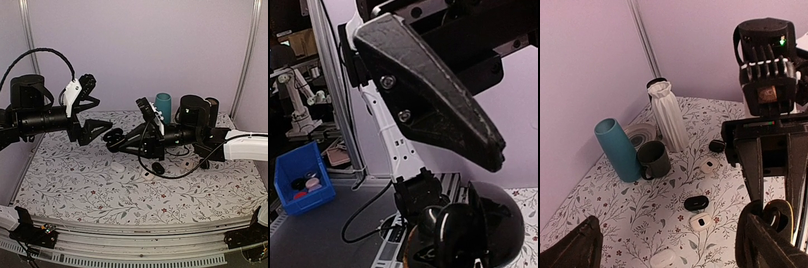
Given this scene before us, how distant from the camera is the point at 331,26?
2.116 ft

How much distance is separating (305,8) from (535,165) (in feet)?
2.69

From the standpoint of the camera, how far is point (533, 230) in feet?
1.54

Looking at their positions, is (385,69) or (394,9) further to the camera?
(394,9)

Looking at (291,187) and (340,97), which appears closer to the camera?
(340,97)

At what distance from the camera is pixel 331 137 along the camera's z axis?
122.2 cm

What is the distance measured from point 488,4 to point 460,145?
8.0cm

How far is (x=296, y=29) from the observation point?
773mm

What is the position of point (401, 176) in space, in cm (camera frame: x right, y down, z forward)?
(-0.5, 7.6, 47.1)

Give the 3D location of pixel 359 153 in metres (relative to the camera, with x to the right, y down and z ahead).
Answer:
(-0.133, 0.057, 0.795)

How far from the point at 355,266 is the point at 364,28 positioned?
50.9cm

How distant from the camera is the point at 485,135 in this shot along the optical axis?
0.07m

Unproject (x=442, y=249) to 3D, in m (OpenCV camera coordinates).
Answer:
(0.010, 0.032, 0.069)

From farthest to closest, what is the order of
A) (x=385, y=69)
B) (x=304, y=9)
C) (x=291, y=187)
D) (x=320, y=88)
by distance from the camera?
(x=320, y=88) → (x=291, y=187) → (x=304, y=9) → (x=385, y=69)

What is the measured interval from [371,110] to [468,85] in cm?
36.4

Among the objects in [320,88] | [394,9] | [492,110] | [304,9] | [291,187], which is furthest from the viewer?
[320,88]

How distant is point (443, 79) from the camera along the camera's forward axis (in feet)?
0.27

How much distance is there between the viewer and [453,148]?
0.345 feet

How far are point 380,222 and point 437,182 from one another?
21.1cm

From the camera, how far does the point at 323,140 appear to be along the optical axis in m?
1.23

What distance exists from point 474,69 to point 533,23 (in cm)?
5.1

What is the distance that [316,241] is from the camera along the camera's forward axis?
0.59m

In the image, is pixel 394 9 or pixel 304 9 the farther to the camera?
pixel 304 9
